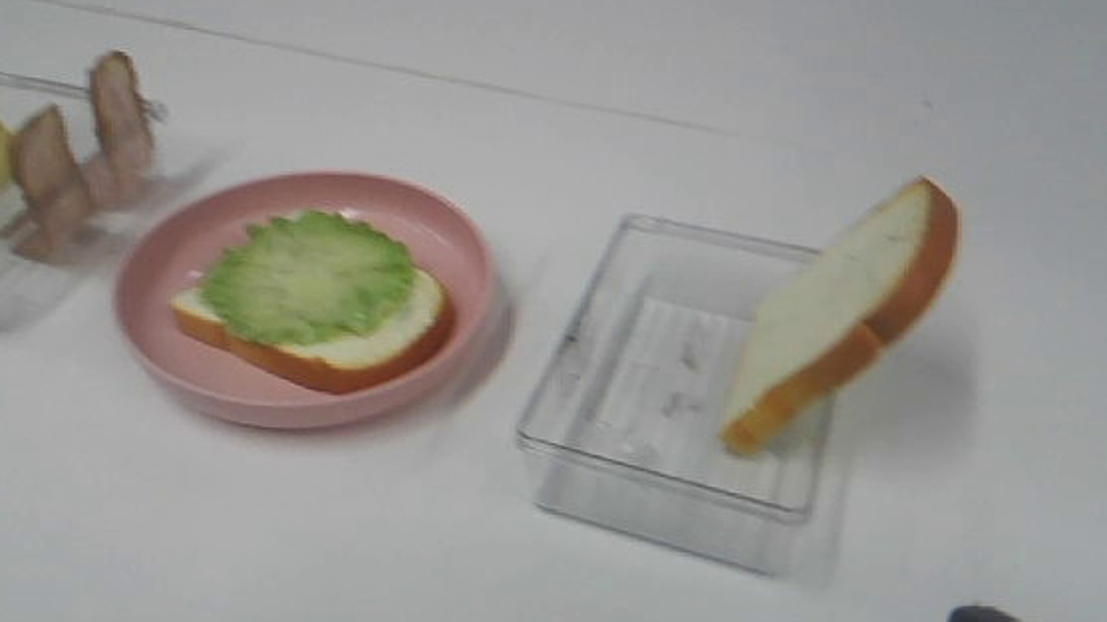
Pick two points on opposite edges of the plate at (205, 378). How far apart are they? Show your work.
Real span: about 19.8 cm
Opposite edges: (116, 301), (491, 301)
Span in pixels = 491 - 116 = 375 px
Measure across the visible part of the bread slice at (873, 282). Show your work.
Real span: about 13.8 cm
Opposite edges: (725, 409), (957, 212)
Span in pixels = sqrt((957 - 725)^2 + (409 - 212)^2) = 304 px
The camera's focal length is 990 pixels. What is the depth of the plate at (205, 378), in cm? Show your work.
Depth = focal length * real span / span in pixels = 990 * 19.8 / 375 = 52.3 cm
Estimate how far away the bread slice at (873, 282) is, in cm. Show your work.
Depth = focal length * real span / span in pixels = 990 * 13.8 / 304 = 44.9 cm
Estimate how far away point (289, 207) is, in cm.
61.5
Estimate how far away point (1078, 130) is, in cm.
72.6
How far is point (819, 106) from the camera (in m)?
0.747
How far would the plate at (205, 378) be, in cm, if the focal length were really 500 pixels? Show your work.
Depth = focal length * real span / span in pixels = 500 * 19.8 / 375 = 26.4 cm
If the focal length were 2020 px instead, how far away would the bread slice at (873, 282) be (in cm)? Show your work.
Depth = focal length * real span / span in pixels = 2020 * 13.8 / 304 = 91.7 cm
